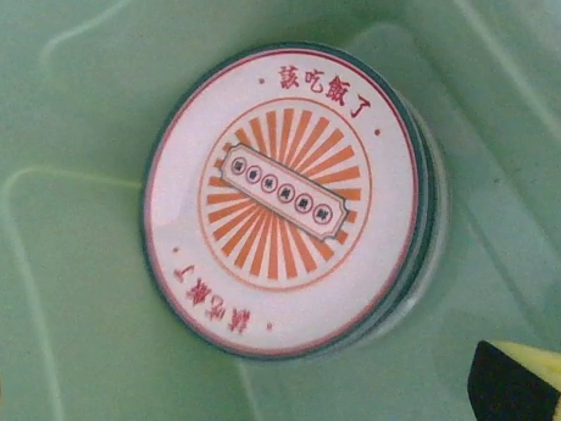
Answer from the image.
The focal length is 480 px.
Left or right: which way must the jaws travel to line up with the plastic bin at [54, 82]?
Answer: left
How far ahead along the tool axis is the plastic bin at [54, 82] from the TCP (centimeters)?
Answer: Approximately 18.6 centimeters.
